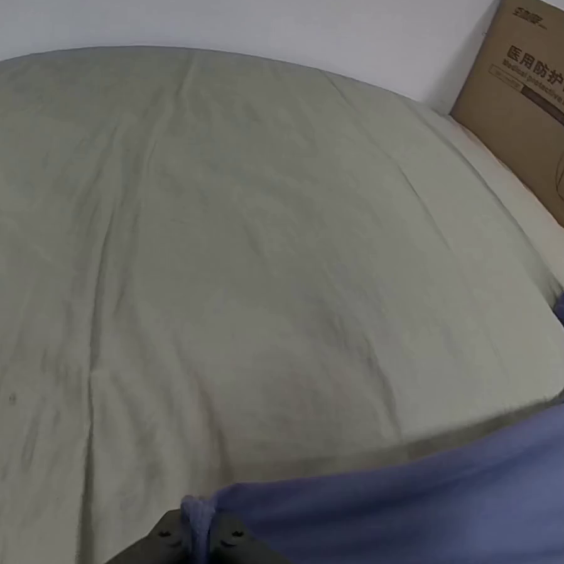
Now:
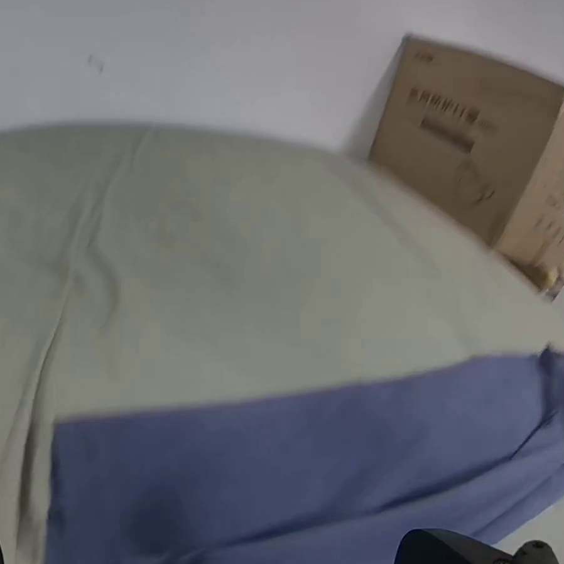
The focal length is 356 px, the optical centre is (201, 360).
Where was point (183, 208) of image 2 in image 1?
[272, 197]
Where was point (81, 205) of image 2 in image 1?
[97, 189]
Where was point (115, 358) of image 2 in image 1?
out of view
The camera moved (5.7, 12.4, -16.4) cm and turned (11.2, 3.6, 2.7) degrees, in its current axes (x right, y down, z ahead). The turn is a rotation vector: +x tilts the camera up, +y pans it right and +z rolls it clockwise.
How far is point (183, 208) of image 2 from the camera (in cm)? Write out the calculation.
In image 1: (272, 197)
Lens distortion: too large to triangulate
Depth ≈ 44.2 cm
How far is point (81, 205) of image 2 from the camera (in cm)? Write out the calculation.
In image 1: (97, 189)
Lens distortion: too large to triangulate
Depth ≈ 41.4 cm
